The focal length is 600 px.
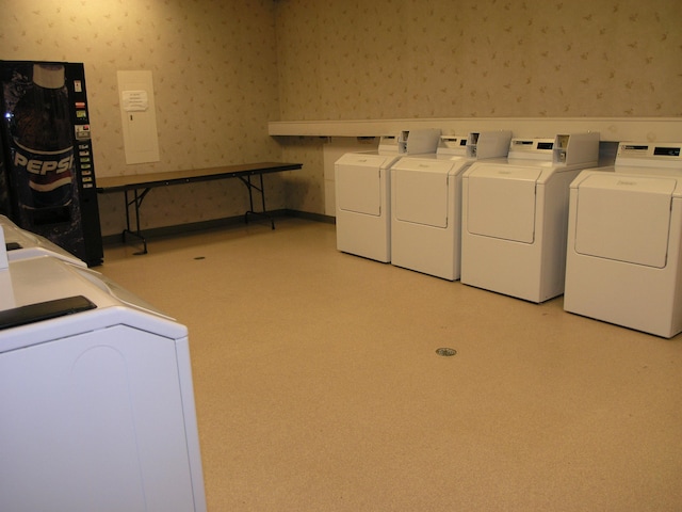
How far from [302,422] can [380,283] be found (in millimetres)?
2220

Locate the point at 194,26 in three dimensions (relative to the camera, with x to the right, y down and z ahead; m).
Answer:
(-1.67, -2.62, 6.84)

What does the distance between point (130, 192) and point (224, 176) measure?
1.14 meters

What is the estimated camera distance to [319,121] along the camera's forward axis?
23.3 ft

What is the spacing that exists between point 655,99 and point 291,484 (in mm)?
3738

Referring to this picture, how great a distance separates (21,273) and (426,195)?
351cm

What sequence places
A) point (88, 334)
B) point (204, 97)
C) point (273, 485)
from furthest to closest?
point (204, 97) > point (273, 485) > point (88, 334)

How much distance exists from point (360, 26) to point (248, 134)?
1.99 metres

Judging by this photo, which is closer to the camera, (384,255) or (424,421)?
(424,421)

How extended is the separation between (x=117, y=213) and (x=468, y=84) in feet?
13.0

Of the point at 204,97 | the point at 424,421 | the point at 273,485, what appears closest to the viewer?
the point at 273,485

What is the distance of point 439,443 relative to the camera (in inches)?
101

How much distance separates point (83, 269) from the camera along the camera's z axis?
2145mm

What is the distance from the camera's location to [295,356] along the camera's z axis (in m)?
3.49

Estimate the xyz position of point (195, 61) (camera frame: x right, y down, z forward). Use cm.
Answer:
(-168, -225, 693)

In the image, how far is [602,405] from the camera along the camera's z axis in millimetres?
2828

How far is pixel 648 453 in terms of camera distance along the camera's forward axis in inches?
95.9

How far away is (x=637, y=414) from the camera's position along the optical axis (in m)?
2.74

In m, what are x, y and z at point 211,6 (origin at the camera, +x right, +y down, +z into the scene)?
(-1.50, -2.87, 6.93)

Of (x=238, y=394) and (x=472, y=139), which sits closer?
(x=238, y=394)

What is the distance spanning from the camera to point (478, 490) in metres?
2.25

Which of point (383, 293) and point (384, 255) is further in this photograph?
point (384, 255)

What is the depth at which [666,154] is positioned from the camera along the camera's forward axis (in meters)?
3.94
